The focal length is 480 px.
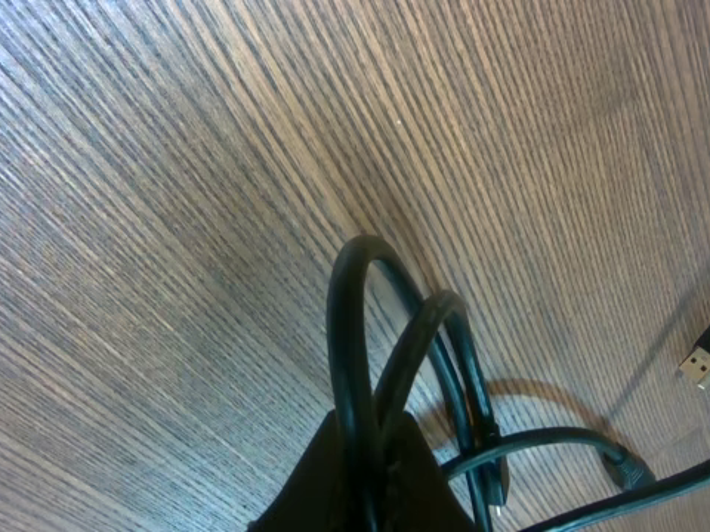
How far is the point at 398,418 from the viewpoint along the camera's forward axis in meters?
0.087

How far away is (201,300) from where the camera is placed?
12.6 cm

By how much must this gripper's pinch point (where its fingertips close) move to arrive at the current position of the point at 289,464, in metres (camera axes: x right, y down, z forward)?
(-0.024, 0.030, 0.060)

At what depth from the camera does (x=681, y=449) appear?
21.6 centimetres

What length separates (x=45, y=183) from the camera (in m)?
0.107

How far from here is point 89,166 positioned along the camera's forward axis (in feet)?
0.353

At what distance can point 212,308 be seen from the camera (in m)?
0.128

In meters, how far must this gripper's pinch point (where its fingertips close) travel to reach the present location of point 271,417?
0.059

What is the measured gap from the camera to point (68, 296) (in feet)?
0.384

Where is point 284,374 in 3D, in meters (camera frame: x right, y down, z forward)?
(-0.020, 0.032, 0.142)

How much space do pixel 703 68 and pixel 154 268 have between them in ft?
0.553

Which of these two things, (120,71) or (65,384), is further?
(65,384)

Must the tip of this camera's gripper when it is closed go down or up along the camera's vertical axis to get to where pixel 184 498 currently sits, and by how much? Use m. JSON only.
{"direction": "down", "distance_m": 0.038}

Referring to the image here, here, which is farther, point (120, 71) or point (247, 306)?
point (247, 306)

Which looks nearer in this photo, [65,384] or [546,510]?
[65,384]

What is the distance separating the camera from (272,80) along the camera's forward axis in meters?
0.111

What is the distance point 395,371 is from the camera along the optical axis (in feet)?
0.305

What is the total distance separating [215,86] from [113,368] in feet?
0.251

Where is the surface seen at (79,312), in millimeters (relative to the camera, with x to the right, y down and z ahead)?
(-67, 11, 119)

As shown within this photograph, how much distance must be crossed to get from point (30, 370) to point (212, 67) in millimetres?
87

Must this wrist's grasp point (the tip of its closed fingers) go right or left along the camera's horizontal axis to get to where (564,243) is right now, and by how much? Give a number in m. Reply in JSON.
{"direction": "right", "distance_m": 0.065}

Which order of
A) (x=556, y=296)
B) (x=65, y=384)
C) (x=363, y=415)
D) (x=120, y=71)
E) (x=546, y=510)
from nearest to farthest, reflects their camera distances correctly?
(x=363, y=415) → (x=120, y=71) → (x=65, y=384) → (x=556, y=296) → (x=546, y=510)

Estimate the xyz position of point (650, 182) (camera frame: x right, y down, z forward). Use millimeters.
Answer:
(96, -27, 152)

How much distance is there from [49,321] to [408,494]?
10.0 centimetres

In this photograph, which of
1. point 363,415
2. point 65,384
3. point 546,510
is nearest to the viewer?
point 363,415

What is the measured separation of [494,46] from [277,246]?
76mm

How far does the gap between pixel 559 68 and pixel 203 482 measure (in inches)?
6.28
